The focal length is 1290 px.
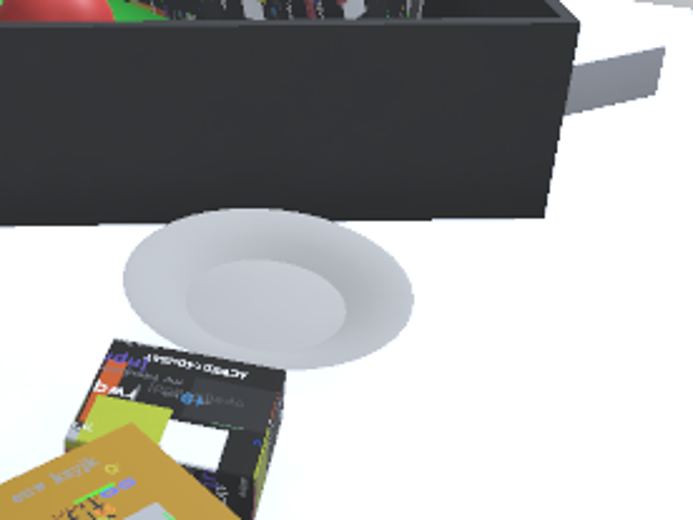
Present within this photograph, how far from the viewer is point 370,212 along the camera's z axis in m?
0.74

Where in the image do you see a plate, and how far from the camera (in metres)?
(267, 287), 0.672 metres

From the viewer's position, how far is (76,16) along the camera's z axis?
0.74m

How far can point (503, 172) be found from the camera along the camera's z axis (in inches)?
29.45

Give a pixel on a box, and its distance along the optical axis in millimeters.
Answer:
(192, 415), 541 millimeters

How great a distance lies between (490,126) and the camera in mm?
731

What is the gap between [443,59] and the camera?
702mm

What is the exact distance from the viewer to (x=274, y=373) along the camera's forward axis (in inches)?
22.51

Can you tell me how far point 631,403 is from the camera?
633 millimetres

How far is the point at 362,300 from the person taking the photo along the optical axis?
2.178 ft
